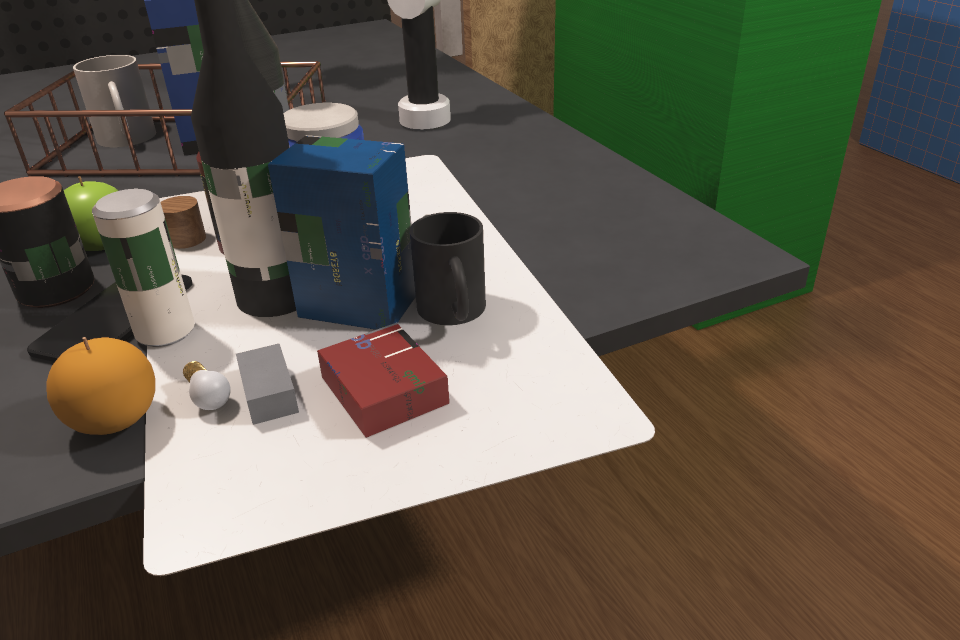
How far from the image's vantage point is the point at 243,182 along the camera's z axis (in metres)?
0.67

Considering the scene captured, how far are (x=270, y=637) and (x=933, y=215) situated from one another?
6.593 feet

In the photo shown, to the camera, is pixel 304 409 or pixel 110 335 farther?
pixel 110 335

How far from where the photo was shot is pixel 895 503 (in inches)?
51.78

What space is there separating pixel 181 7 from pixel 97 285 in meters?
0.41

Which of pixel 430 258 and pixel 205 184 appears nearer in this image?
pixel 430 258

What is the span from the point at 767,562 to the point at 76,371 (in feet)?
3.43

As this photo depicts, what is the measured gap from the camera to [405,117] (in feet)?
3.73

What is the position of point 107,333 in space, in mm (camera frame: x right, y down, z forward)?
(-338, 12, 713)

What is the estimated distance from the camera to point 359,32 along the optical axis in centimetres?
163.2

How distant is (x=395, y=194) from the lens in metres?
0.68

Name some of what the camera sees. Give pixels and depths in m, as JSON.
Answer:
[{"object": "block", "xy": [267, 383], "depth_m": 0.618}, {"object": "can", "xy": [144, 266], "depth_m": 0.659}]

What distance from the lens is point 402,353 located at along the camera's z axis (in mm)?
636

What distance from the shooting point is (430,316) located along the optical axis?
28.37 inches

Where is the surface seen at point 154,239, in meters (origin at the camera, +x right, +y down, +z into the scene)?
(-0.271, -0.067, 0.655)

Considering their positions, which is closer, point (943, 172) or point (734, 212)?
point (734, 212)

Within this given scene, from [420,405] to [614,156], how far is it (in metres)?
0.56

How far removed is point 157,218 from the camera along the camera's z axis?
65.3 cm
